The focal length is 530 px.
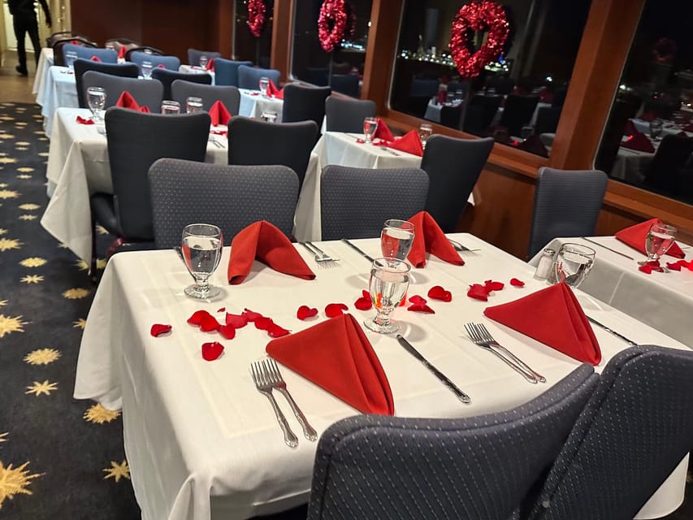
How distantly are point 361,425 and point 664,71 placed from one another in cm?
297

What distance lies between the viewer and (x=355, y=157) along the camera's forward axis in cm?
319

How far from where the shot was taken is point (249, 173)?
1.62 meters

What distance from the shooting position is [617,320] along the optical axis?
1.30 metres

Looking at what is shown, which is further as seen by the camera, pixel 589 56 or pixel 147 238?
pixel 589 56

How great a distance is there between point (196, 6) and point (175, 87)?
6341 millimetres

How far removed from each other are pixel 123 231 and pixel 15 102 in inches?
236

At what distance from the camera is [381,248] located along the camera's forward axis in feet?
4.75

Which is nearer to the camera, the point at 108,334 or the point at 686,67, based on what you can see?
the point at 108,334

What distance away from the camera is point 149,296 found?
42.5 inches

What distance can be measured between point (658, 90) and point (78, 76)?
3.51 meters

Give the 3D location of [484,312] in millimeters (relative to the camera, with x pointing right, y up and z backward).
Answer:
(313, -119, -1212)

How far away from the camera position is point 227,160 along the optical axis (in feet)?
8.18

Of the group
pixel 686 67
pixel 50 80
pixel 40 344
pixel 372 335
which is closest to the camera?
pixel 372 335

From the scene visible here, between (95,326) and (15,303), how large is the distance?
1.34 meters

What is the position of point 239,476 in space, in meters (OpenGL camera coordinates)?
(-0.14, -0.28, -0.69)

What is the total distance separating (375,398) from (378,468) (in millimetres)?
303

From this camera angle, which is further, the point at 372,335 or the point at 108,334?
the point at 108,334

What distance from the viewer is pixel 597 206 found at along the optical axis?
2450 millimetres

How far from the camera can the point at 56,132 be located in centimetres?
262

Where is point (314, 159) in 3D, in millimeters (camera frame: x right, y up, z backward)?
(-159, 503, -2651)

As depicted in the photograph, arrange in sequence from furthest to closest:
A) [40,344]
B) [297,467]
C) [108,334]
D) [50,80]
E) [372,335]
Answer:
[50,80] → [40,344] → [108,334] → [372,335] → [297,467]

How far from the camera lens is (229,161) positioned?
92.1 inches
